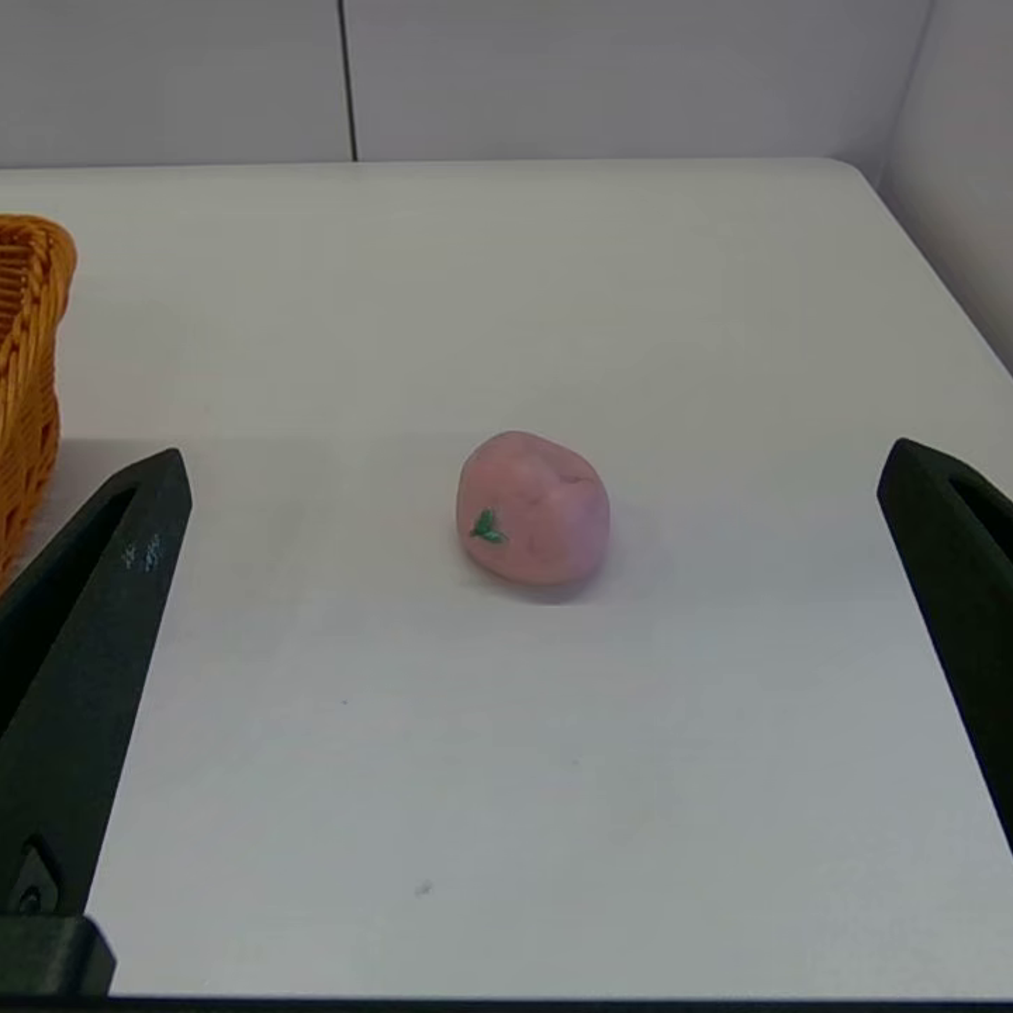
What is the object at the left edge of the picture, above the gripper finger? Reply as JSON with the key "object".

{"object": "woven basket"}

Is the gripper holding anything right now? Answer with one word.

No

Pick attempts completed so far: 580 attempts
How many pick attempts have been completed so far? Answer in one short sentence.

So far, 580 attempts have been completed.

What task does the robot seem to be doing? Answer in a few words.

Picking up the pink object

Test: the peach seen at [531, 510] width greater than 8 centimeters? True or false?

False.

